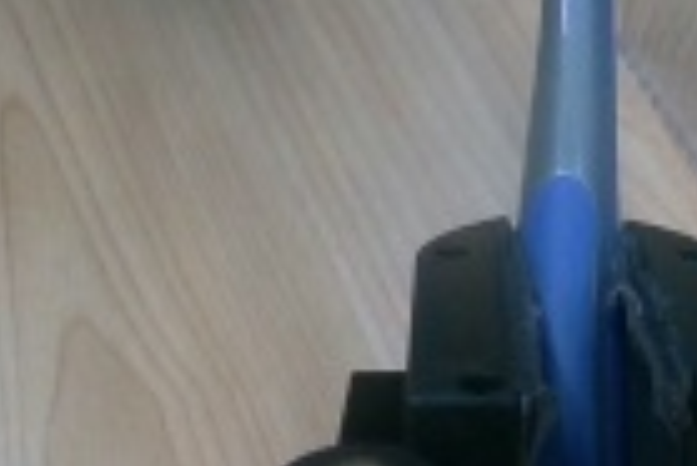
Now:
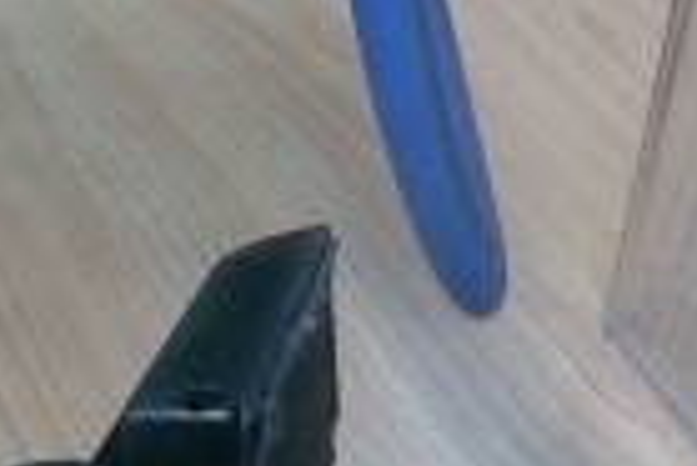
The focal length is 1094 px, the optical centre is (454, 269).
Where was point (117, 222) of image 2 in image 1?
out of view
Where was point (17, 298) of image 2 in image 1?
out of view
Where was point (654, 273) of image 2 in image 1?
out of view
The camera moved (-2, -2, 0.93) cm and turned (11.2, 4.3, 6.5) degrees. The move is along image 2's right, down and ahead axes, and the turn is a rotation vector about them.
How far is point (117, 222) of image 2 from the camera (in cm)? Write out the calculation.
In image 1: out of view, so can't triangulate
Depth: about 27.7 cm
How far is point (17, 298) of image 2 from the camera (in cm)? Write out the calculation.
In image 1: out of view, so can't triangulate
Depth: about 25.5 cm
